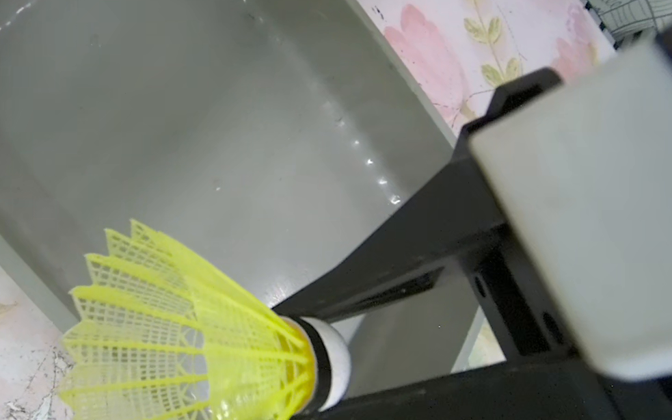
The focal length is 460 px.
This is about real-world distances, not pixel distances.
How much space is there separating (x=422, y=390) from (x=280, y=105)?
0.248m

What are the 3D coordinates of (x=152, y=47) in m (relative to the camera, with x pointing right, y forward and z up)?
(-0.120, 0.284, 0.101)

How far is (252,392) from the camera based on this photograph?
0.348ft

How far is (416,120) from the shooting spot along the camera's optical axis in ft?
1.151

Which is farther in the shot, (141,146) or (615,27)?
(615,27)

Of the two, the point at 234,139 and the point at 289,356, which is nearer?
the point at 289,356

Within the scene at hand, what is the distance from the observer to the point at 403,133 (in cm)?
36.3

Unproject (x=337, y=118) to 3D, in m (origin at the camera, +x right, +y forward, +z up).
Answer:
(-0.003, 0.372, 0.066)

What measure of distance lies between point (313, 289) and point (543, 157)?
0.092 m

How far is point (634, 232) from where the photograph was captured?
5.9 cm

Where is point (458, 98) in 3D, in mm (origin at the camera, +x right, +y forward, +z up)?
(101, 465, 94)

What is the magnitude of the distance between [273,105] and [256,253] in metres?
0.103

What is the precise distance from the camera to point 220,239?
11.75 inches

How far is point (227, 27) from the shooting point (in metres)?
0.321

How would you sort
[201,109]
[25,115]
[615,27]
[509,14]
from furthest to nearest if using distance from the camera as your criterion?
[615,27] → [509,14] → [201,109] → [25,115]

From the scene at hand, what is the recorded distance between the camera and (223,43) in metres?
0.318

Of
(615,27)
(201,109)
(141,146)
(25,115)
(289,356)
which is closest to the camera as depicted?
(289,356)

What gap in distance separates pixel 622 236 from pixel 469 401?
0.079 metres

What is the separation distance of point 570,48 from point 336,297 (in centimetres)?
53.2

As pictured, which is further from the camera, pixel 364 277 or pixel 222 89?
pixel 222 89

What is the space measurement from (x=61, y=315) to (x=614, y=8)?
72.9 centimetres

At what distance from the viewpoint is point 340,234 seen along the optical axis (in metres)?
0.359

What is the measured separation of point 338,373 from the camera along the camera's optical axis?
0.439ft
